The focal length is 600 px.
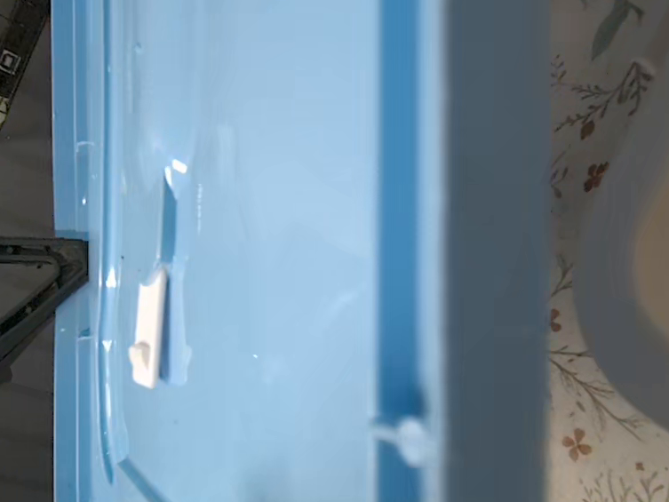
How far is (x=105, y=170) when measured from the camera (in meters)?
0.23

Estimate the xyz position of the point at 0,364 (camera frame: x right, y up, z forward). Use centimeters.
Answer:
(-14.6, -4.7, 24.9)

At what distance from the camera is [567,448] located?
30.1 cm

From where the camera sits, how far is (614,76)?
0.35 metres

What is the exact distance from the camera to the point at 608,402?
0.964 ft

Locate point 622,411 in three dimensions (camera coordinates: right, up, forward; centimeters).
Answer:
(13.4, -7.1, 28.7)

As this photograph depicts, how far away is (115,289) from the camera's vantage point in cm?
22.8

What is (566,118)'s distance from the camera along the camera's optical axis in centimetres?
37.0

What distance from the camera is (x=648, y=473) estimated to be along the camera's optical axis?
0.27m

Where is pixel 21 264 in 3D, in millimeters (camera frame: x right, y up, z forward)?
(-135, -6, 248)

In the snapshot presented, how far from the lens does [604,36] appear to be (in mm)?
369

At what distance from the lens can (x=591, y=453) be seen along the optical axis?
0.957 feet
